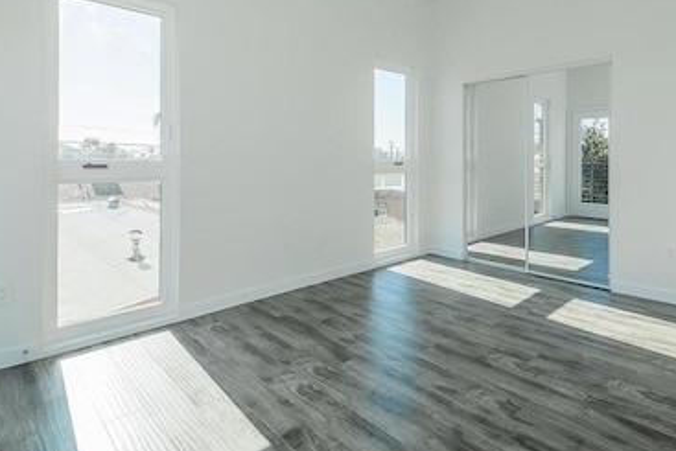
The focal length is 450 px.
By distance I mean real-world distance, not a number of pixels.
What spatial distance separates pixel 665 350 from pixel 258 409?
2.60 metres

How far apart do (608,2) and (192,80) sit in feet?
12.5

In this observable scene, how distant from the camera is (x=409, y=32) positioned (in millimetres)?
5183

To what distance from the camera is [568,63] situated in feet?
13.8

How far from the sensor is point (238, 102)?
378cm

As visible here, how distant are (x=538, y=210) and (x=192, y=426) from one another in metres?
4.27

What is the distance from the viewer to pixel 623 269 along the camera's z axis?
13.5ft

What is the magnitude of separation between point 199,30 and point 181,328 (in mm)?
2275

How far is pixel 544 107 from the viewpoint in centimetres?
476

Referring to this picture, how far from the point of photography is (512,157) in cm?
541

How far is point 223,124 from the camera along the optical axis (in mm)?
3713

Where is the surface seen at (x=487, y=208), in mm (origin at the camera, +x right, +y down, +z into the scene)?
(1912, -239, 5630)

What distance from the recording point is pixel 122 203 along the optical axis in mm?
3352

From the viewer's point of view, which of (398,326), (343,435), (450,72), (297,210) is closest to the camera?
(343,435)

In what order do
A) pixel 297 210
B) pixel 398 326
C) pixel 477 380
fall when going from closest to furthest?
pixel 477 380
pixel 398 326
pixel 297 210

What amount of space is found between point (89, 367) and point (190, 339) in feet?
1.99

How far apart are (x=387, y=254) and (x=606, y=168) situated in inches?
100

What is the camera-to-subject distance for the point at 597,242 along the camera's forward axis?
5.25 meters

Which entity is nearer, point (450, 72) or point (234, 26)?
point (234, 26)

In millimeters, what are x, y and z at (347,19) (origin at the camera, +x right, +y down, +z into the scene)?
(111, -2184, 4523)

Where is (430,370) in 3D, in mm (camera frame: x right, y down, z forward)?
(563, 836, 2796)

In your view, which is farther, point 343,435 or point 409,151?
point 409,151

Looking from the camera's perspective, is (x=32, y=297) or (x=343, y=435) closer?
(x=343, y=435)
